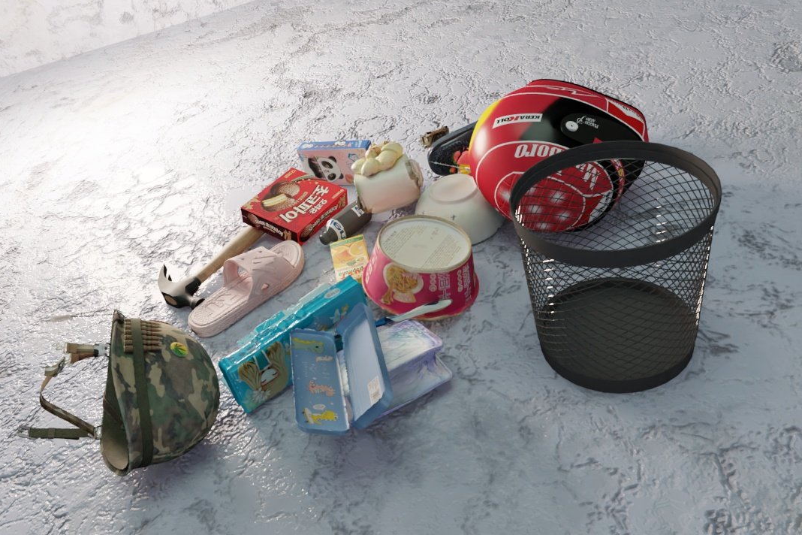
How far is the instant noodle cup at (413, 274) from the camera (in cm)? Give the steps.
Endpoints: (361, 279), (478, 279)
True size ≈ 17.4 cm
Apparent size = 478 − 361 = 117 px
Focal length ≈ 690 px
Depth = focal length × true size ÷ apparent size = 690 × 17.4 ÷ 117 = 102.6 cm
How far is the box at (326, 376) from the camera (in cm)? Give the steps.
Endpoints: (359, 302), (359, 429)
True size ≈ 15.3 cm
Apparent size = 429 − 302 = 127 px
Depth = focal length × true size ÷ apparent size = 690 × 15.3 ÷ 127 = 83.1 cm
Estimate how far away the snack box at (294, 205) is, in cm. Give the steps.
Endpoints: (241, 216), (347, 192)
True size ≈ 20.2 cm
Apparent size = √((347 − 241)² + (216 − 192)²) = 109 px
Depth = focal length × true size ÷ apparent size = 690 × 20.2 ÷ 109 = 127.9 cm
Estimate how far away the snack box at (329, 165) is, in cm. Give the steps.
Endpoints: (297, 149), (369, 146)
True size ≈ 14.3 cm
Apparent size = √((369 − 297)² + (149 − 146)²) = 72 px
Depth = focal length × true size ÷ apparent size = 690 × 14.3 ÷ 72 = 137.0 cm
